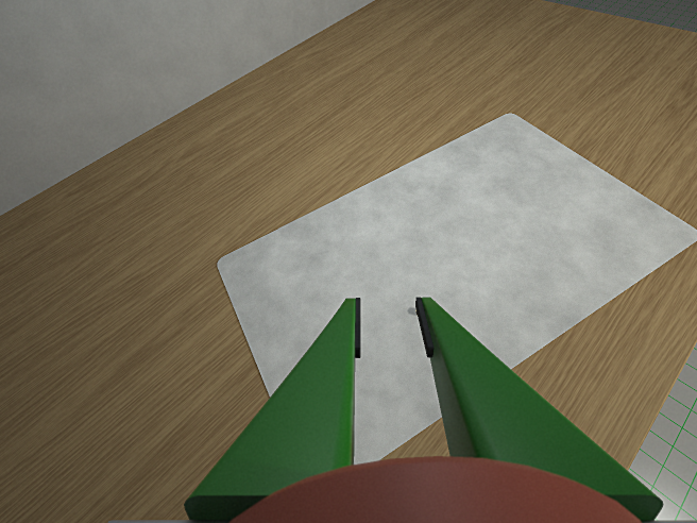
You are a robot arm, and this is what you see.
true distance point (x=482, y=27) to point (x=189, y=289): 87.1 cm
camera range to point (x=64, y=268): 58.4 cm
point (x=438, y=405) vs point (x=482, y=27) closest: point (x=438, y=405)
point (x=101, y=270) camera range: 57.0 cm
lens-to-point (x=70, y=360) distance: 48.9 cm
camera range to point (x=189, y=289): 52.6 cm
